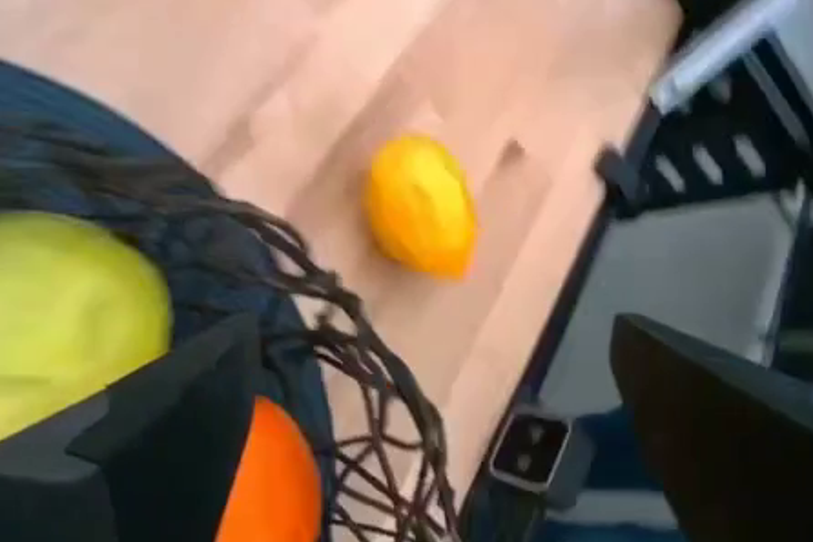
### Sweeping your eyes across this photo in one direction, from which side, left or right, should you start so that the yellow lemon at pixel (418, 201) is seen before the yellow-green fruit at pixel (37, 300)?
Right

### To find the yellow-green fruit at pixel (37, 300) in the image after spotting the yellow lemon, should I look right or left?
Left

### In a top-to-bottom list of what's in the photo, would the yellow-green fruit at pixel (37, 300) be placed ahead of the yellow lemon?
No

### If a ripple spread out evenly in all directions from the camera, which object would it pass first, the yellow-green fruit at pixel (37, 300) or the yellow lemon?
The yellow-green fruit

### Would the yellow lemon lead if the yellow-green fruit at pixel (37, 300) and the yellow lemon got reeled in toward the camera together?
No

